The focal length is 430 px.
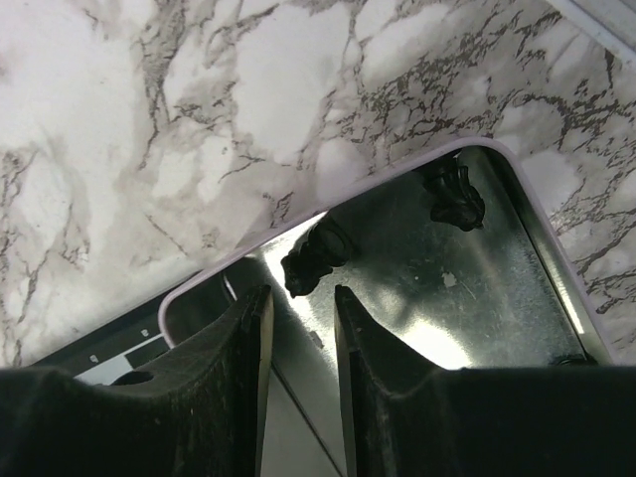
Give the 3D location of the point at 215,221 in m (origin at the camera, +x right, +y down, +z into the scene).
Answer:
(-0.042, -0.007, 0.178)

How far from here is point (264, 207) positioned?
0.172m

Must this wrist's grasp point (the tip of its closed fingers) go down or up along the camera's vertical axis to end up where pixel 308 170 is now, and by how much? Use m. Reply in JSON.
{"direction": "up", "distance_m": 0.045}

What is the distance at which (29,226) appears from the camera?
20.1 centimetres

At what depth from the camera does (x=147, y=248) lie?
189mm

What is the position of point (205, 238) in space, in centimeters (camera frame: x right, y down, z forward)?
(-4.7, 0.0, 18.1)

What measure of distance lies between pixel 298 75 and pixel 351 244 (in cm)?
6.5

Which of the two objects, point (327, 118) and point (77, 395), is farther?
point (327, 118)

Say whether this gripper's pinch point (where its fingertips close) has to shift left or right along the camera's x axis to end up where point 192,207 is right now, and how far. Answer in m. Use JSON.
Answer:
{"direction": "left", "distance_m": 0.047}

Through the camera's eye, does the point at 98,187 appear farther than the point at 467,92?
Yes

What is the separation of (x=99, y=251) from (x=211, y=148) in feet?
0.245

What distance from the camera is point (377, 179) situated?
6.11 inches

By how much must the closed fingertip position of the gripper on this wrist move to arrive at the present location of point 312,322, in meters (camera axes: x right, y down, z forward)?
(0.003, 0.015, 0.030)

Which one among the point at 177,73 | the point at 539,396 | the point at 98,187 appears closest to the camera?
the point at 539,396

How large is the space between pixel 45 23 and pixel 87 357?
142 millimetres

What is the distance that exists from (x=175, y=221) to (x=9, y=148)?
0.283 ft

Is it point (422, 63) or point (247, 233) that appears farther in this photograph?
point (247, 233)

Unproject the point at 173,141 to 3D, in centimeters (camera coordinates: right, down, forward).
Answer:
(-5.8, -3.9, 17.4)

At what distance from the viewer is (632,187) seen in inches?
5.56

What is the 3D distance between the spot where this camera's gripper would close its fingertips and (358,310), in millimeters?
35

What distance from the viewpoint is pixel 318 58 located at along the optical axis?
6.04 inches

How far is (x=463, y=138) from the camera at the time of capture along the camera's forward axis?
0.146m

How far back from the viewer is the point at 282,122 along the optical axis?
0.531 feet

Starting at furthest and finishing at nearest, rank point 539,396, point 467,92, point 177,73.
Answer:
point 177,73, point 467,92, point 539,396

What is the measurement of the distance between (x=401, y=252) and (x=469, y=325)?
0.038m

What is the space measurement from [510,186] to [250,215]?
3.81 inches

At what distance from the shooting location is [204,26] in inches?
6.29
